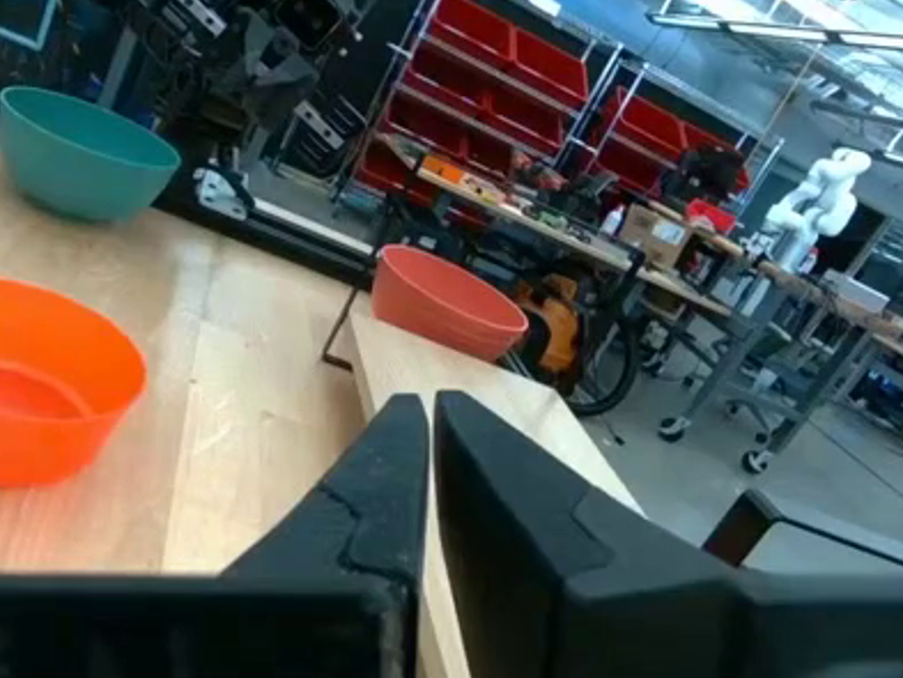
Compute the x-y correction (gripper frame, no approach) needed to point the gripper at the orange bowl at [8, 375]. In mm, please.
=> left: 190 mm and down: 118 mm
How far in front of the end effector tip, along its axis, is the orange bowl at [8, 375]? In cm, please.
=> 24.8 cm
